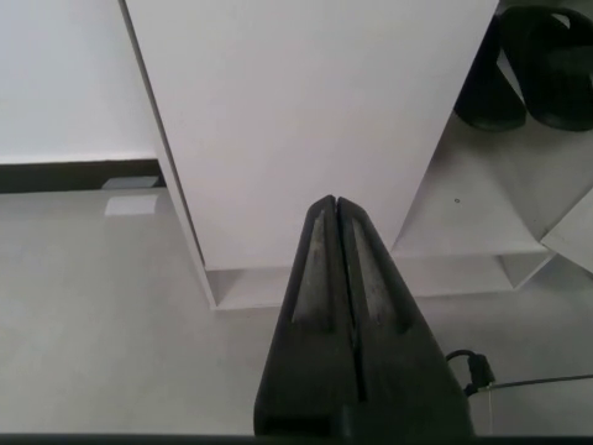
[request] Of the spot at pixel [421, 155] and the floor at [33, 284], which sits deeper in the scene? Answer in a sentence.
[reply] The floor at [33, 284] is the farther one.
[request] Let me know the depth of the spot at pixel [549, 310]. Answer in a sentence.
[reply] Its depth is about 61.6 cm.
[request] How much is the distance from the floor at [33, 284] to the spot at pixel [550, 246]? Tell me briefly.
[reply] About 72.2 cm, straight-line.
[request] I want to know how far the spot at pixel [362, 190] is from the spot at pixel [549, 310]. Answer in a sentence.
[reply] I'd say 41.4 cm.
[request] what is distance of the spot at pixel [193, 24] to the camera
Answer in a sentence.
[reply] It's about 26.0 cm away.
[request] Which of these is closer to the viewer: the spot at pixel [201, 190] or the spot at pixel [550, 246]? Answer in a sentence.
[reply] The spot at pixel [201, 190] is closer.
